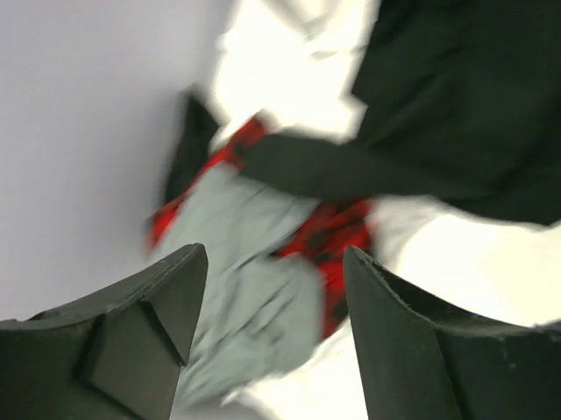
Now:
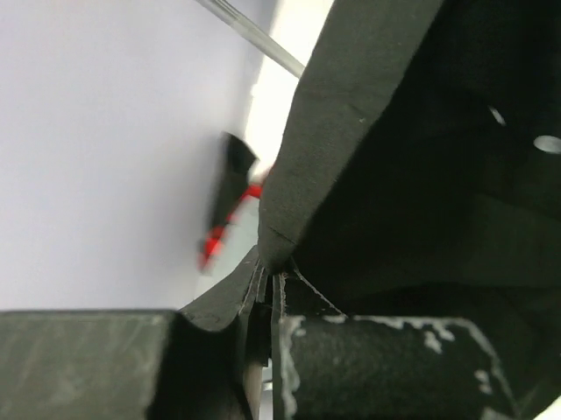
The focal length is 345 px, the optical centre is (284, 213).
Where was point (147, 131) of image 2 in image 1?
[78, 74]
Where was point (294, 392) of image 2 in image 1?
on the gripper
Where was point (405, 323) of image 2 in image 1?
on the gripper
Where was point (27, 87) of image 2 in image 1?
out of view
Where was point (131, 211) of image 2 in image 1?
[53, 177]
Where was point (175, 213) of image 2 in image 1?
[117, 186]
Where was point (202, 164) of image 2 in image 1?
[154, 127]
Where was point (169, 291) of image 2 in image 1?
[107, 282]
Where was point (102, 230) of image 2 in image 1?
[9, 198]
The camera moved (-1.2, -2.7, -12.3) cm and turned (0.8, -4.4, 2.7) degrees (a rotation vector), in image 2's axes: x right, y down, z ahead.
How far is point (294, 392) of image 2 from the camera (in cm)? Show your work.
In image 1: it moves with the camera, so can't triangulate
Depth ≈ 3.0 cm
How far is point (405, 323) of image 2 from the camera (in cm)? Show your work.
In image 1: it moves with the camera, so can't triangulate
Depth ≈ 3.3 cm
